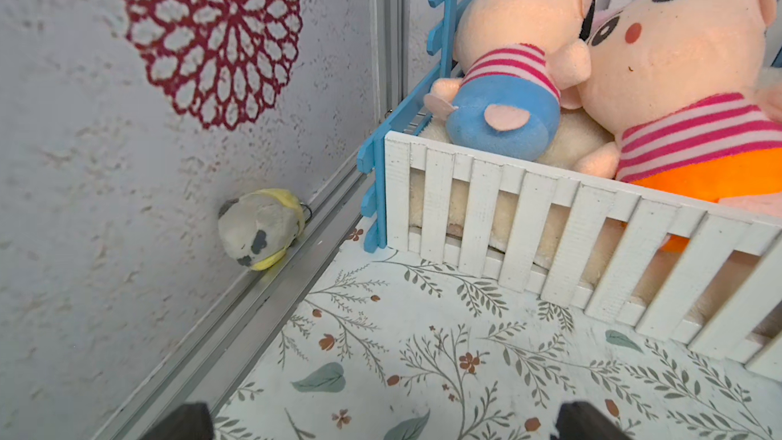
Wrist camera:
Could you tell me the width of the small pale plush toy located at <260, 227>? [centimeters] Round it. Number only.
6

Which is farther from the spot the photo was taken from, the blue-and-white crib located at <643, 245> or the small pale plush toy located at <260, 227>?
small pale plush toy

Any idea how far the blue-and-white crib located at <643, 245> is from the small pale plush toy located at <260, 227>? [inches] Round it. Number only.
11

